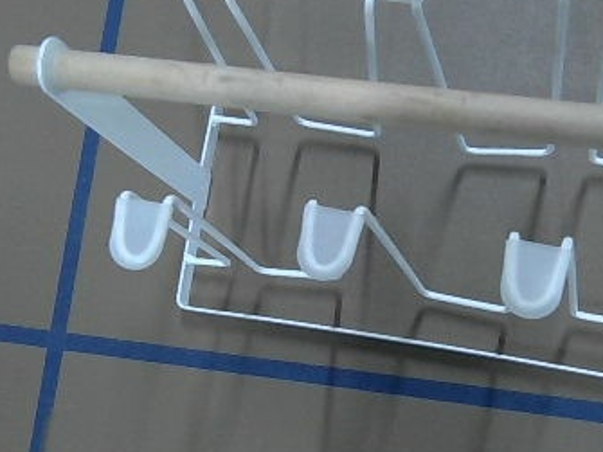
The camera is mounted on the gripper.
The front-to-back separation from point (326, 92) back to point (456, 404) is 13.8 centimeters.
Point (269, 353) is at a depth of 43.3 centimeters.
From the viewpoint, point (56, 418) is farther than point (497, 132) by approximately 19.2 centimeters.
The depth of point (458, 258) is 42.1 centimeters.
The segment joining point (458, 258) and point (497, 132) has a length of 16.8 centimeters.
Point (470, 98) has a depth from the camera of 25.9 centimeters.
